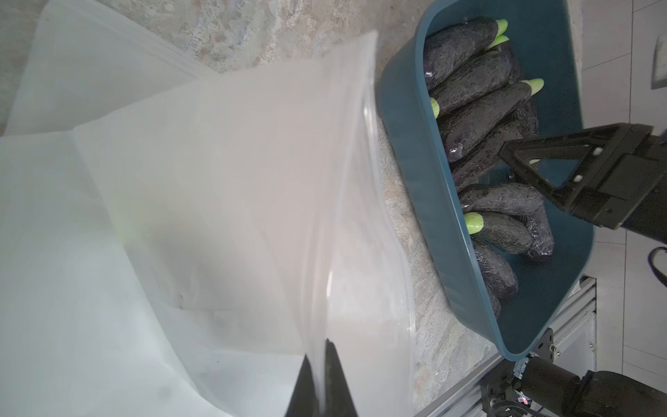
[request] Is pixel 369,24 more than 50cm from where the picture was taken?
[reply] No.
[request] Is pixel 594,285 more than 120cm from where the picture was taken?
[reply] No.
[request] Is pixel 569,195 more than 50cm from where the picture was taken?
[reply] No.
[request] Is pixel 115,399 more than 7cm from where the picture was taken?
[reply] Yes.
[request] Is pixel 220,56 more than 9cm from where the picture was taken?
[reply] Yes.
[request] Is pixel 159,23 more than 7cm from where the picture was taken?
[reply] Yes.
